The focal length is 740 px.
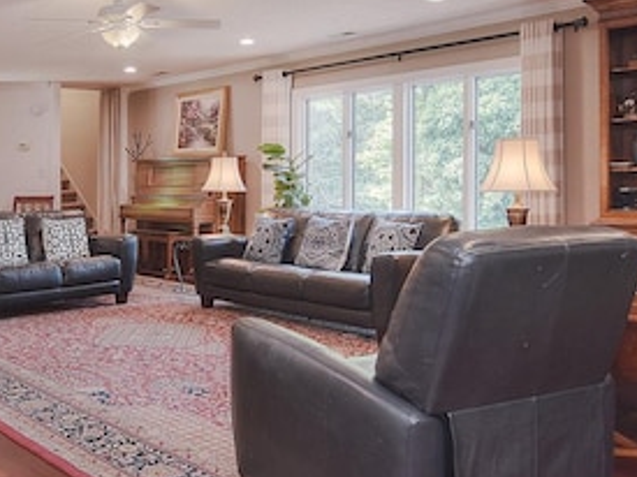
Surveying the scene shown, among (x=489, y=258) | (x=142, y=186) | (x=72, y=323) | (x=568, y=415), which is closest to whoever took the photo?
(x=489, y=258)

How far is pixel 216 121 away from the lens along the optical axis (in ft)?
26.6

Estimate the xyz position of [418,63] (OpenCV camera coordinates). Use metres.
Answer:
(0.80, -1.48, 6.39)

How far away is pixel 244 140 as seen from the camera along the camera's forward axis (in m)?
7.89

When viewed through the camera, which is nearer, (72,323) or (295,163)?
(72,323)

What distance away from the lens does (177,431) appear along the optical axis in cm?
318

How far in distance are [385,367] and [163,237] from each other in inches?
253

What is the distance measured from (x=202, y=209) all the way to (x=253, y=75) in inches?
60.0

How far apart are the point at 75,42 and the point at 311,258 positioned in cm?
286

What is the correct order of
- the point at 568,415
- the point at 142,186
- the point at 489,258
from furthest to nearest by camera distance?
the point at 142,186 > the point at 568,415 > the point at 489,258

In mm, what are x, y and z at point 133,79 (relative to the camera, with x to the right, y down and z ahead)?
(-2295, -1971, 8840)

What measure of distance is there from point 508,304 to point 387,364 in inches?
12.7

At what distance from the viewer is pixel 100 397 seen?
360cm

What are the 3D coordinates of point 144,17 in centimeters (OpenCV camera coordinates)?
(-112, -143, 459)

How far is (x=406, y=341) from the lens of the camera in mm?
1883

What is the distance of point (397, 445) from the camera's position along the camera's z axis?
188 cm

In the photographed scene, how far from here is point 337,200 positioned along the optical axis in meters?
7.12

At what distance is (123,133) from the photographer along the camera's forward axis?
9.38 meters

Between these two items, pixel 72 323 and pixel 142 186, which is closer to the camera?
pixel 72 323

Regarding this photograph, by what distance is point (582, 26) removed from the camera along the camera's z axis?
548cm

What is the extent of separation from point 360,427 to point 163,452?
4.16 feet

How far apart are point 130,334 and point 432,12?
3.28 m

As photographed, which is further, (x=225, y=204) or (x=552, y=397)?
(x=225, y=204)
